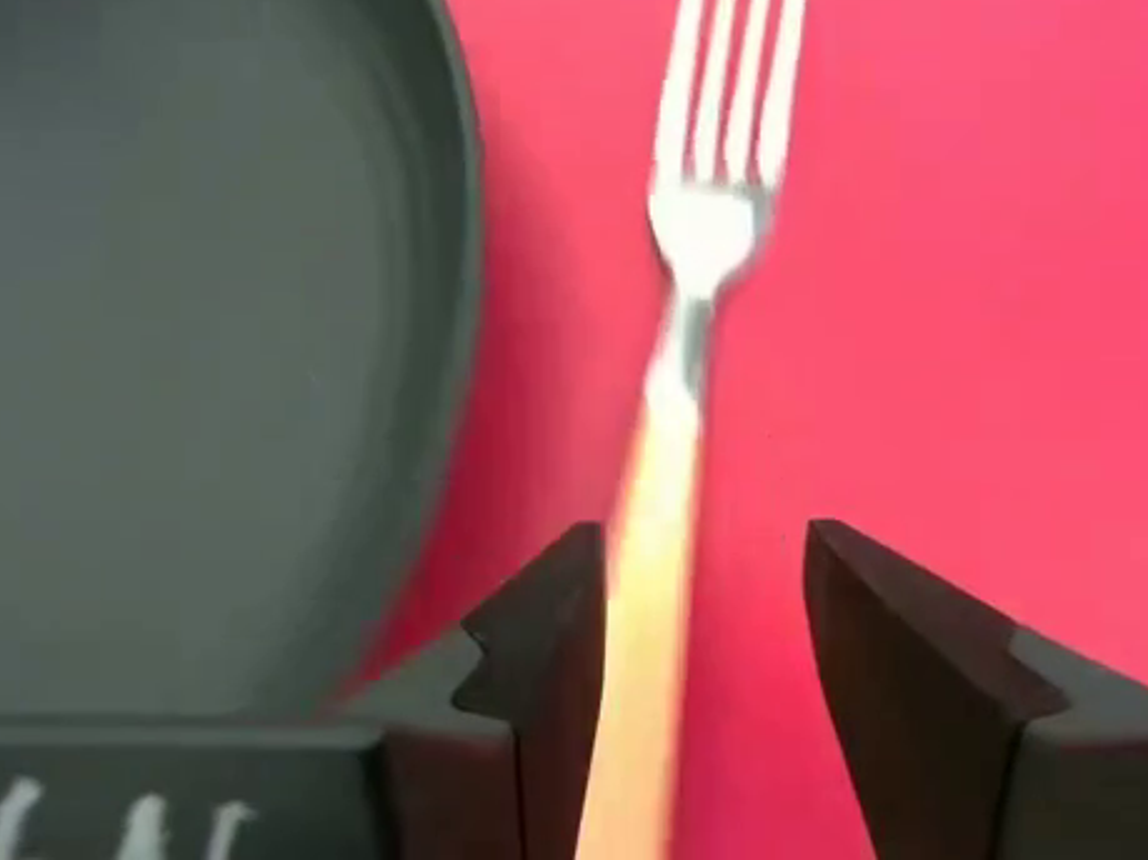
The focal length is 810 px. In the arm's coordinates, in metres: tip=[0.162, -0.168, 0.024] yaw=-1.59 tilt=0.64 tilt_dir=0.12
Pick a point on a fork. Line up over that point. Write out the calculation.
Fork: pixel (671, 436)
Where the gripper would land: (703, 565)
Error right in the image ≈ -0.004 m
Error up in the image ≈ 0.022 m
Image right, in the arm's axes = (cos(yaw), sin(yaw)) = (cos(-1.59), sin(-1.59)) = (-0.019, -1.000)
Image up, in the arm's axes = (-sin(yaw), cos(yaw)) = (1.000, -0.019)
Move = error right * image right + error up * image up = -0.004 * (-0.019, -1.000) + 0.022 * (1.000, -0.019) = (0.022, 0.004) m
New position = tip + move = (0.162, -0.168) + (0.022, 0.004) = (0.184, -0.164) m
Length of the move = sqrt(0.022^2 + 0.004^2) = 0.022 m
Lined up already (within 0.02 m)? 0.022 >= 0.02, so no
